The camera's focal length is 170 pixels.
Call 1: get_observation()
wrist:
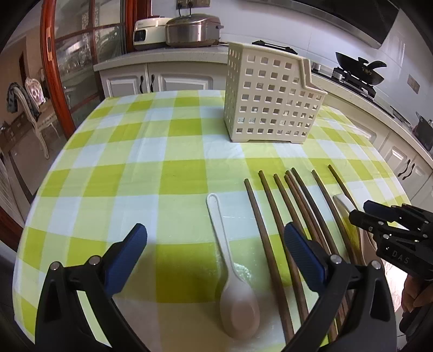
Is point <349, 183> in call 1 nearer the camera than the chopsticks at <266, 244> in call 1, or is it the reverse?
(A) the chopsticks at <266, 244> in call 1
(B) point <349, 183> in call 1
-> A
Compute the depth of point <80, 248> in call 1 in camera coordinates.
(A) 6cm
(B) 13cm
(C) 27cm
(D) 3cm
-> B
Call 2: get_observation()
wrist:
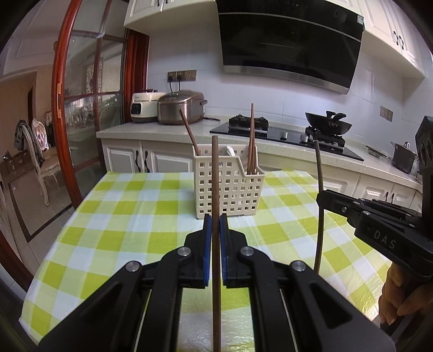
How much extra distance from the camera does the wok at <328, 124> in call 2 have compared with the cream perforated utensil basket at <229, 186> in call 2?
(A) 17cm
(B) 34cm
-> B
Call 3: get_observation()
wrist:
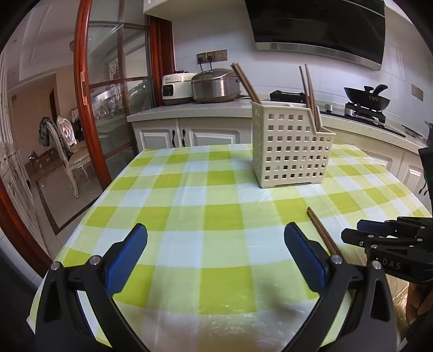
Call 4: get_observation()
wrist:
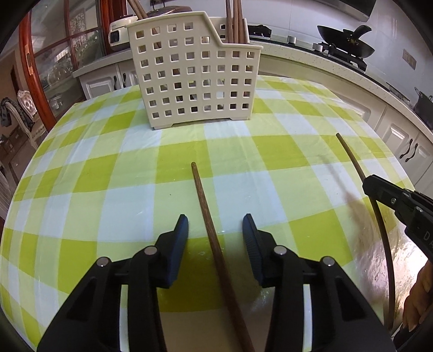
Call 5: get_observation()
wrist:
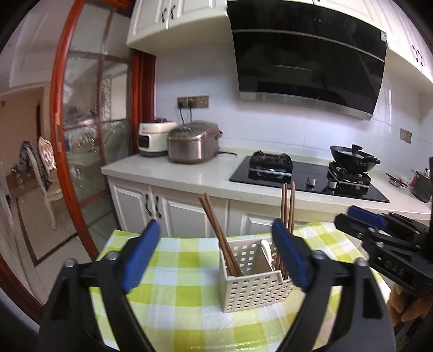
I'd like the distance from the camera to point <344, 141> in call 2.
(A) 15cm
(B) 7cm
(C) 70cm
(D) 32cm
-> C
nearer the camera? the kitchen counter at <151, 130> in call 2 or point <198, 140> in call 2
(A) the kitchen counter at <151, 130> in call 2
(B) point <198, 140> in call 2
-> B
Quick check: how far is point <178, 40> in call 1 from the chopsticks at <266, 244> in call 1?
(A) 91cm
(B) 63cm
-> A
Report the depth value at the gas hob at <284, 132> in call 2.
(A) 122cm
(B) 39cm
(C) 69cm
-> C
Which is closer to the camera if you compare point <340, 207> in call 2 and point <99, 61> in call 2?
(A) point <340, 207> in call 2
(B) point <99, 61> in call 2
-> A
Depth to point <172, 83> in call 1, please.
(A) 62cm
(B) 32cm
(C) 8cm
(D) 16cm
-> A
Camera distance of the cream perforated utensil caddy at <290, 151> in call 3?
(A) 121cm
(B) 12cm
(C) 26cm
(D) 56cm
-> C
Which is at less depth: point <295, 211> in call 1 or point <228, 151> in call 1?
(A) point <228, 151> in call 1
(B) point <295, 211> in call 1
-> B
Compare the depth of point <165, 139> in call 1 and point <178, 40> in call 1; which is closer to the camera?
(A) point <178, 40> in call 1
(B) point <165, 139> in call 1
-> B
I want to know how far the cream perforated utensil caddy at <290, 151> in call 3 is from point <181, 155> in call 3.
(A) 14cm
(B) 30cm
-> B
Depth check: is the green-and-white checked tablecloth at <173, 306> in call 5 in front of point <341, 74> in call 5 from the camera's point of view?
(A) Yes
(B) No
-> A
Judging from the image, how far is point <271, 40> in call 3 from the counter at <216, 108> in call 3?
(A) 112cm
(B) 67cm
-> B
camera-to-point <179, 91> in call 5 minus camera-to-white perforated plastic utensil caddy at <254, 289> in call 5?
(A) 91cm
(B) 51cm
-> A
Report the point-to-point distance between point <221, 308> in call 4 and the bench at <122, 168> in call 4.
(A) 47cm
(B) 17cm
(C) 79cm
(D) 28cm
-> B
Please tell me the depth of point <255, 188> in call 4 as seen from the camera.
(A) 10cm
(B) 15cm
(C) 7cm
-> B
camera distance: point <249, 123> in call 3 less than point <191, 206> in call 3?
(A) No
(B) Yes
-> A
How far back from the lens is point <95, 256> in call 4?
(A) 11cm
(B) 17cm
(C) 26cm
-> A
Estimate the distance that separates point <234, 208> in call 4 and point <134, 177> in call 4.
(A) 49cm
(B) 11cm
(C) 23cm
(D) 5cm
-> B
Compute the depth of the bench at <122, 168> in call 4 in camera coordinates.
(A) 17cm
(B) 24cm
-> A
